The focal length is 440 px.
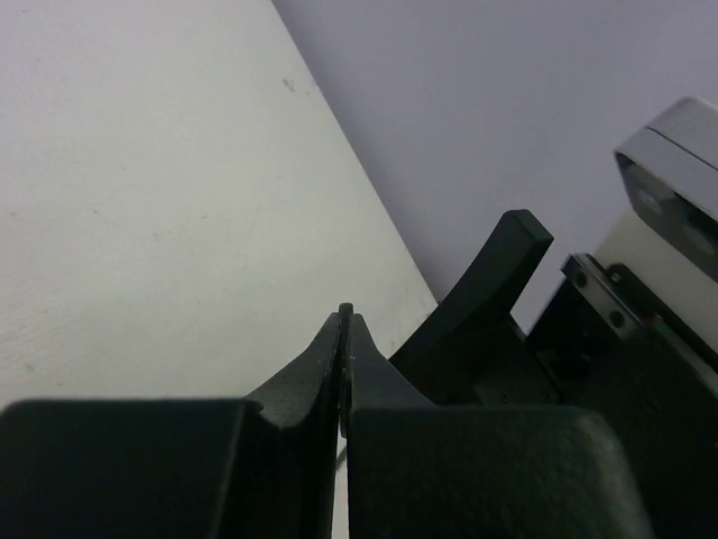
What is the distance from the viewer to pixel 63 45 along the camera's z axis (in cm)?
37.6

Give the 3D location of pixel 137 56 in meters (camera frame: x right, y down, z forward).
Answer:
(-0.234, -0.221, 0.443)

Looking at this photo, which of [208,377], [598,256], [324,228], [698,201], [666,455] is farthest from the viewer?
[324,228]

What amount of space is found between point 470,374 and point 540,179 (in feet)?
1.914

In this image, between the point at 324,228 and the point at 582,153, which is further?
the point at 582,153

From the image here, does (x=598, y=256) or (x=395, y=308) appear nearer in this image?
(x=598, y=256)

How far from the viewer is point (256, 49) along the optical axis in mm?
642

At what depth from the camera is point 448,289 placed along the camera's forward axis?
0.821 m

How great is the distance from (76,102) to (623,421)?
1.444ft

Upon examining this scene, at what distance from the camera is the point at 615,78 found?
0.625m

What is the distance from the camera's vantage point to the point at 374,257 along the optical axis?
0.676 metres

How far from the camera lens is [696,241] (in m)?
0.125

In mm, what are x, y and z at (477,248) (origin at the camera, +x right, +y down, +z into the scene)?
(197, -43, 776)

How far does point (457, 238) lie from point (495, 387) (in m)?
0.600

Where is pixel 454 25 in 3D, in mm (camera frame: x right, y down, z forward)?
(141, -393, 689)

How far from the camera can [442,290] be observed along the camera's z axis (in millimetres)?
825

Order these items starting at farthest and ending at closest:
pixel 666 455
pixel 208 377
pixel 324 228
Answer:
pixel 324 228, pixel 208 377, pixel 666 455

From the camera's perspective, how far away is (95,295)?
0.312m

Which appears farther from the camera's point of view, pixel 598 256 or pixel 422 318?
pixel 422 318

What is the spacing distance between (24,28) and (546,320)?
1.475 feet

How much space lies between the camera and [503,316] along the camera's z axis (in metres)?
0.185

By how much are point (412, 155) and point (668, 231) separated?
66.7 cm

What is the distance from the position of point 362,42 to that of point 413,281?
422 millimetres
